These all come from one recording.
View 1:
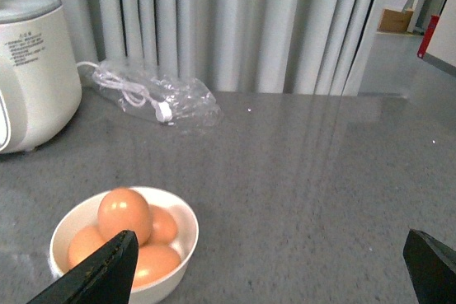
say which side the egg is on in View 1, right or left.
Left.

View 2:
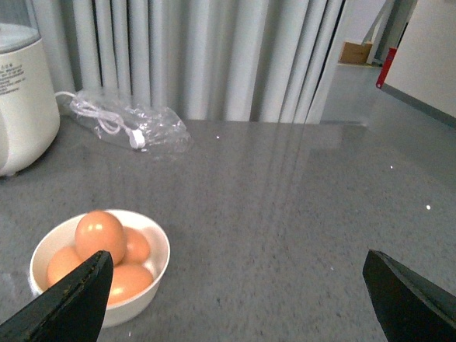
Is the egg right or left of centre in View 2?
Left.

